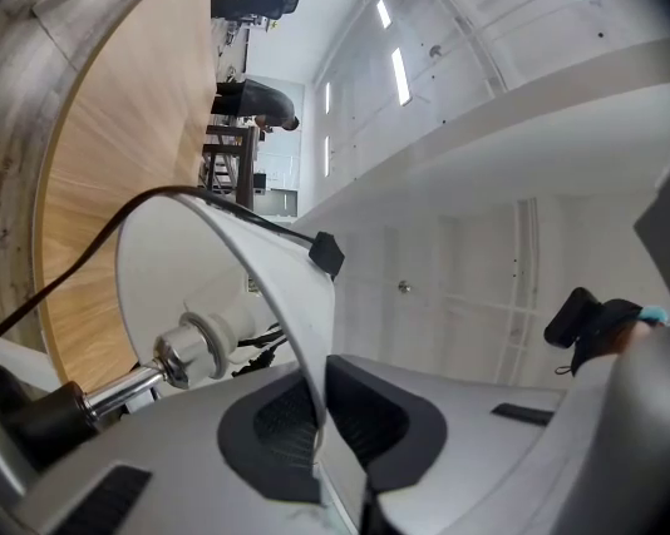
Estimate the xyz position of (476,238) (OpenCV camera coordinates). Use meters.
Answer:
(1.781, -0.354, 2.123)

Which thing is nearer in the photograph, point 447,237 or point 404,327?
point 447,237

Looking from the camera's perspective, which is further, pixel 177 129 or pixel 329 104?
pixel 329 104

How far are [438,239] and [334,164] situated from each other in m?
3.732

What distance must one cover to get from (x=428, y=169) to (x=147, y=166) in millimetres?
1766

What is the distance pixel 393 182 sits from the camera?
172.1cm

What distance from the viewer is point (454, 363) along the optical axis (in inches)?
94.32

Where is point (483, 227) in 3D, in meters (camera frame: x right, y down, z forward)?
(1.823, -0.479, 2.016)

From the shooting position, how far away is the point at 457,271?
2.411 meters

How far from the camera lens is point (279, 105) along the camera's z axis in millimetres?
1773

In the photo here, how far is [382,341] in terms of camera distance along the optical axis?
3.899 meters

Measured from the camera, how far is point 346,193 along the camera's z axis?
8.175 feet

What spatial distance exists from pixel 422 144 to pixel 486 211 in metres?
1.327

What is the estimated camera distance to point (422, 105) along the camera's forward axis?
2.610 meters

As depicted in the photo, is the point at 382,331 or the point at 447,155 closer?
the point at 447,155

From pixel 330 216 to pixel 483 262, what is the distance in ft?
7.967

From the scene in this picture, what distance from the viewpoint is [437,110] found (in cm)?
241.5

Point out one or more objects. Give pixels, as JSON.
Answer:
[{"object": "chrome socket", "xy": [187, 351]}, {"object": "shade", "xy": [228, 261]}]
